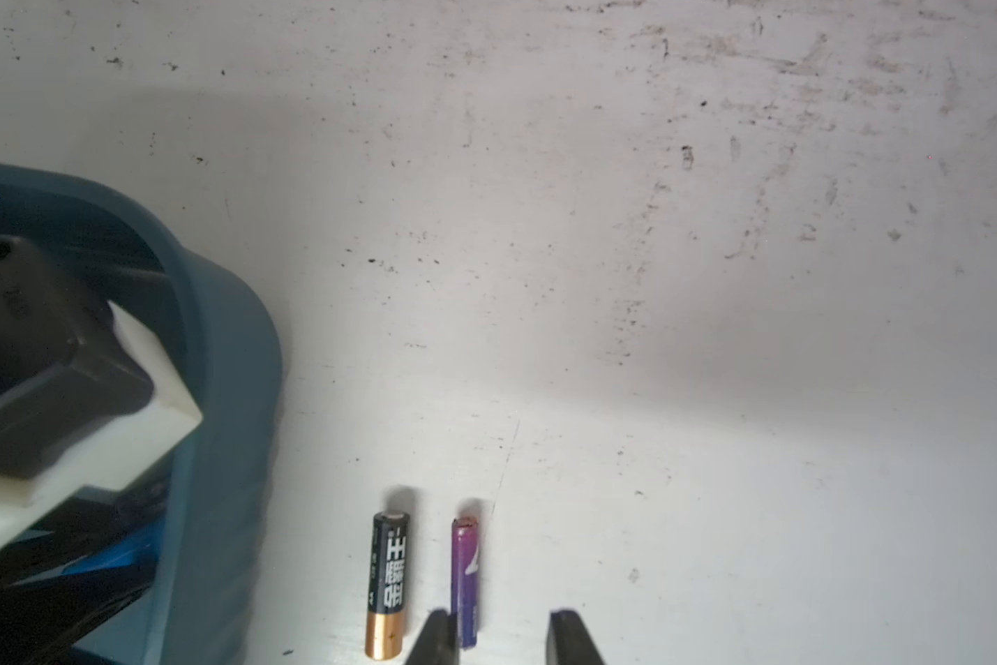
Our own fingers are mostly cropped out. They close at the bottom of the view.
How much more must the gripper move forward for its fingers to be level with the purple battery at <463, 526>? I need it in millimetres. 70 mm
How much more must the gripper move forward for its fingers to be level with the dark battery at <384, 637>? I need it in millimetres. 50 mm
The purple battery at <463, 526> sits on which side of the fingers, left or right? left
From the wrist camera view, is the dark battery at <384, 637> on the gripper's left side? yes
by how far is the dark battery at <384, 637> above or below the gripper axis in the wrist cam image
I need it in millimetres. 71 mm down
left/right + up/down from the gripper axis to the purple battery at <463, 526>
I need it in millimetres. 11 mm left, 39 mm down
